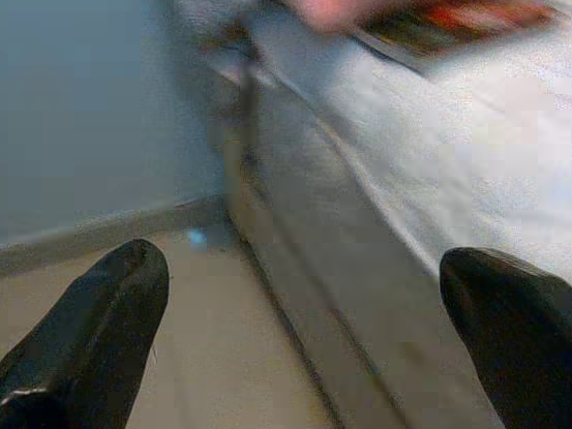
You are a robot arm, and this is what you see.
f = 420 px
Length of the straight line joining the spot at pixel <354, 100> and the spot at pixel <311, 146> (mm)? Straight line: 92 mm.
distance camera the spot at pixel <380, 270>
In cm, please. The spot at pixel <380, 270> sits about 43.6 cm away.
